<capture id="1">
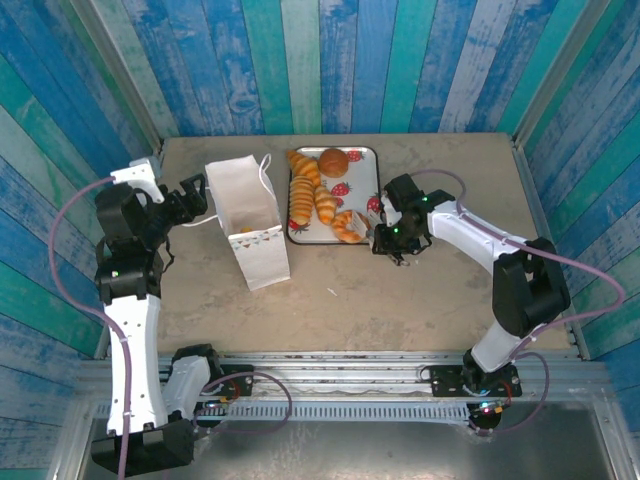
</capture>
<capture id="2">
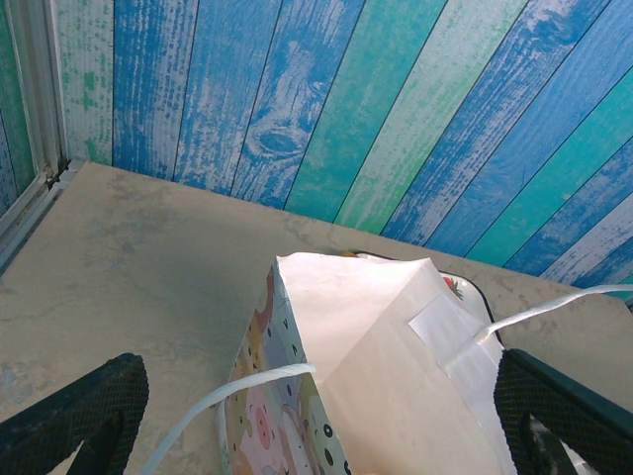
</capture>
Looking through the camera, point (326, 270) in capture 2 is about 24.4 centimetres away.
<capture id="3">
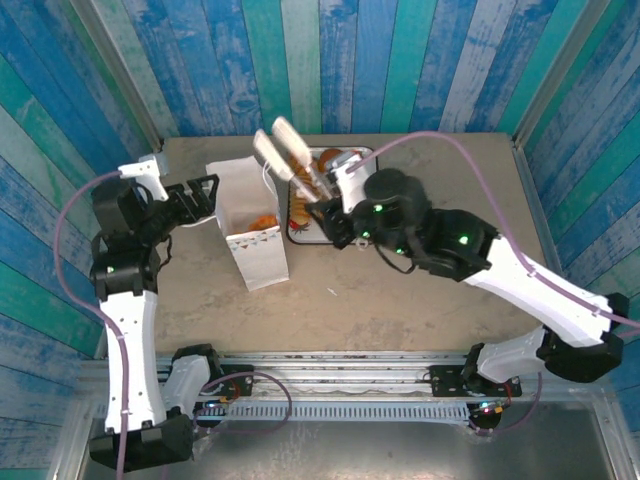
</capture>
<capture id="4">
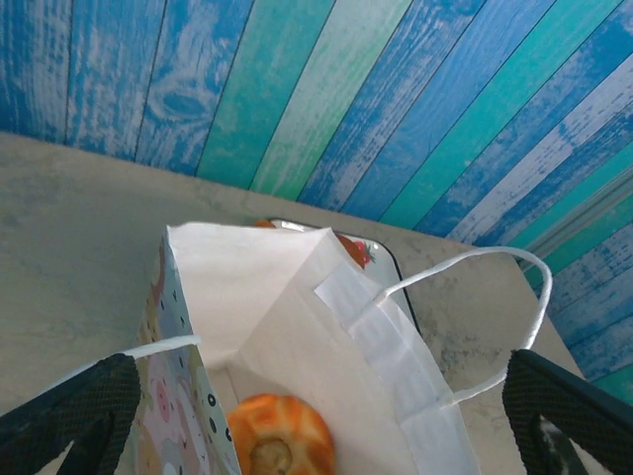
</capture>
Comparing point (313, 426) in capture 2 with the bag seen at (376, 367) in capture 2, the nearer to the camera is point (313, 426) in capture 2.
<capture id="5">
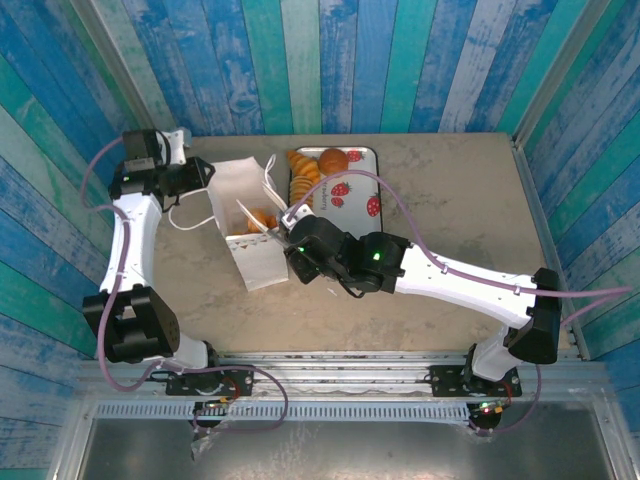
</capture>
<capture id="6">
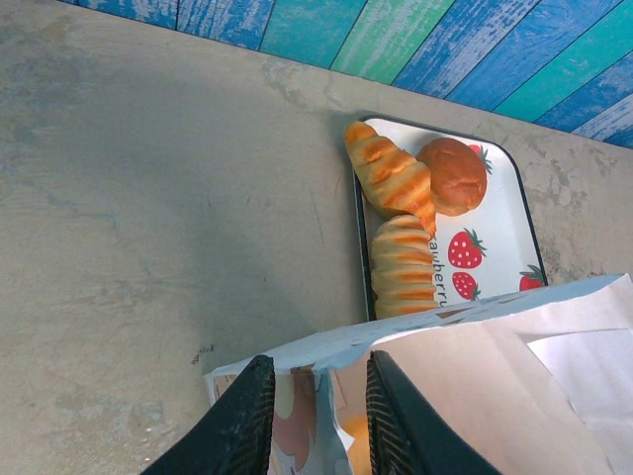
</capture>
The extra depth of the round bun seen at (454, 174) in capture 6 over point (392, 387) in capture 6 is 36.5 centimetres.
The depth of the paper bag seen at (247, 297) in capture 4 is 31.6 centimetres.
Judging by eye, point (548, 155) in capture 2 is 62.3 centimetres from the camera.
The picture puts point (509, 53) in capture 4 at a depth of 58.3 centimetres.
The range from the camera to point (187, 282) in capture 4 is 26.1 centimetres.
